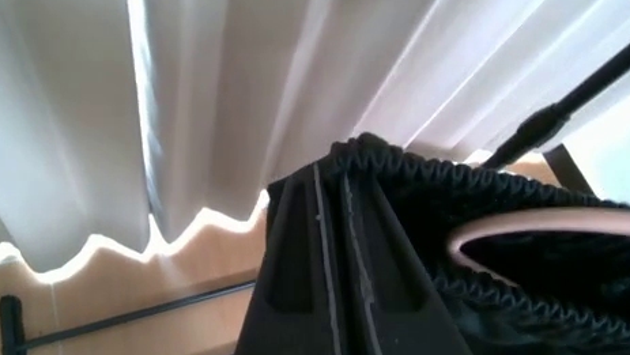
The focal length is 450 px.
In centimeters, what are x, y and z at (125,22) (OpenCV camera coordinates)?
(-22.2, -18.2, 51.5)

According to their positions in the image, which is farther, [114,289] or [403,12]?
[114,289]

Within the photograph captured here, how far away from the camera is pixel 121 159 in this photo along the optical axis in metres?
0.773

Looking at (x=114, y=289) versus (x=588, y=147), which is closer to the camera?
(x=114, y=289)

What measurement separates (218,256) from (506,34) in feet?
2.802

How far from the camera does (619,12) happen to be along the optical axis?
905mm

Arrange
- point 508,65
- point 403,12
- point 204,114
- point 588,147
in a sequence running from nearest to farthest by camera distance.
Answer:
1. point 403,12
2. point 204,114
3. point 508,65
4. point 588,147

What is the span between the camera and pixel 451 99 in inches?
40.27

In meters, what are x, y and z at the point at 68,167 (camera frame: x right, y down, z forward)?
(-0.460, -0.018, 0.803)

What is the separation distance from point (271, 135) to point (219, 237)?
0.486 meters

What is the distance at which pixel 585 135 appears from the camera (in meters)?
1.551

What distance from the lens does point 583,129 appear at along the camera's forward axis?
1.546m

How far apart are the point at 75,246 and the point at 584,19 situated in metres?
1.201

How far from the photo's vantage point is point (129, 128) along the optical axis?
2.292 ft

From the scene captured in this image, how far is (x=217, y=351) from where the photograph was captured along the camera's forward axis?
1.057 metres

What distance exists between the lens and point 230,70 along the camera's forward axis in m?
0.720

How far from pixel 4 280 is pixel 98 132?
0.583m

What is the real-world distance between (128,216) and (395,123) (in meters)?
0.653

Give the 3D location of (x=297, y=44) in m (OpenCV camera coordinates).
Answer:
(-0.025, -0.189, 0.634)

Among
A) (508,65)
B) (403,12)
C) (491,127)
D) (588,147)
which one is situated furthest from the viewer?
(588,147)

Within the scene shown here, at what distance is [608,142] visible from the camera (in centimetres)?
148.5

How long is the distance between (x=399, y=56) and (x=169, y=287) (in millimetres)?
791

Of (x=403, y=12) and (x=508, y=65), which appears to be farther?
(x=508, y=65)
